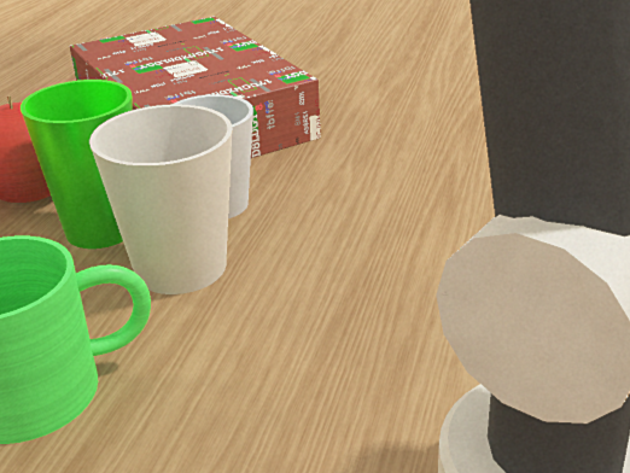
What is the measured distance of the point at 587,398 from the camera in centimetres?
32.3

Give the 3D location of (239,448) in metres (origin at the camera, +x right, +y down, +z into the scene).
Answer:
(-0.039, 0.110, 0.462)

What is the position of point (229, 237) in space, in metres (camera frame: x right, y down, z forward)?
(-0.062, 0.000, 0.637)

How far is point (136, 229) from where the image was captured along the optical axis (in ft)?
1.81

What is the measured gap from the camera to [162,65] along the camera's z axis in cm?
77.7

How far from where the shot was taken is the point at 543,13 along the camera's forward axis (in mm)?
280

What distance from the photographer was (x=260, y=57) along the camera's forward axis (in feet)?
2.58

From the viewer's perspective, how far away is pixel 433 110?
0.81 metres

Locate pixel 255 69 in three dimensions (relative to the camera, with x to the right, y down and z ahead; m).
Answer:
(-0.052, -0.147, 0.763)

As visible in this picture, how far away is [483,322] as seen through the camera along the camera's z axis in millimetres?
339

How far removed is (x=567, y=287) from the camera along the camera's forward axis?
0.31 metres

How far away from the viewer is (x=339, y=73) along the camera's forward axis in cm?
89.8
